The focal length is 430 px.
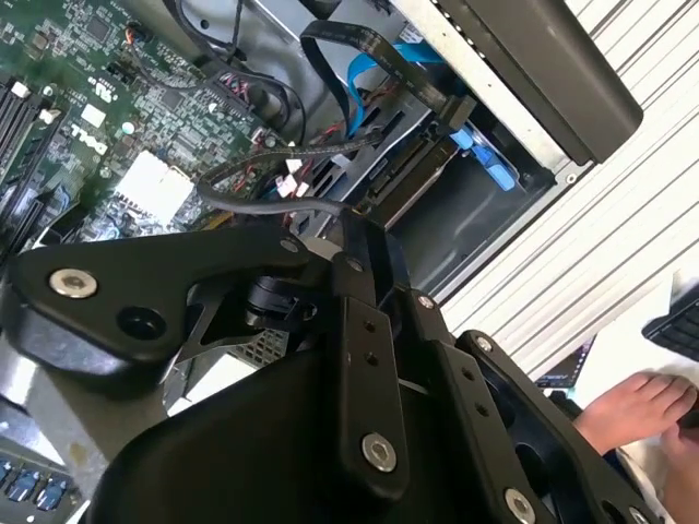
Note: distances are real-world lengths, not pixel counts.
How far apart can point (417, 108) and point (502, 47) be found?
0.05m

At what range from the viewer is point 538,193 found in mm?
209

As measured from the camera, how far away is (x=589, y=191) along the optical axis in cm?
38.8

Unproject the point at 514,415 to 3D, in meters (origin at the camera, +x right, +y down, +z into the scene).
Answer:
(0.041, 0.038, 0.105)

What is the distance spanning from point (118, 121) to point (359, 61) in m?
0.22

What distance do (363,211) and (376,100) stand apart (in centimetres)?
7.2

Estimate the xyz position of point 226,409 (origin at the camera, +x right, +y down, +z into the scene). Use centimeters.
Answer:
(-2.0, 2.4, 7.0)

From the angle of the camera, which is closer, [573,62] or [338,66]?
[573,62]

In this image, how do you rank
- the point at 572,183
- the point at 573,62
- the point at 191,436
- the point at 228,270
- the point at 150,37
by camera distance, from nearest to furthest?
the point at 191,436
the point at 228,270
the point at 573,62
the point at 572,183
the point at 150,37

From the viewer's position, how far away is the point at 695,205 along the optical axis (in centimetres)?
40.1

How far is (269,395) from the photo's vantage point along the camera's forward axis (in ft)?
0.25

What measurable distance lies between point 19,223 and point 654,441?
3.097ft

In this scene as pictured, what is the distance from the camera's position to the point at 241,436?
0.220ft

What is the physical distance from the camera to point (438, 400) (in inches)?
3.60

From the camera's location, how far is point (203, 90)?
30.8 cm

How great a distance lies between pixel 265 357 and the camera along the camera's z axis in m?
0.26

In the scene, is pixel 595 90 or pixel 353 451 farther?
pixel 595 90
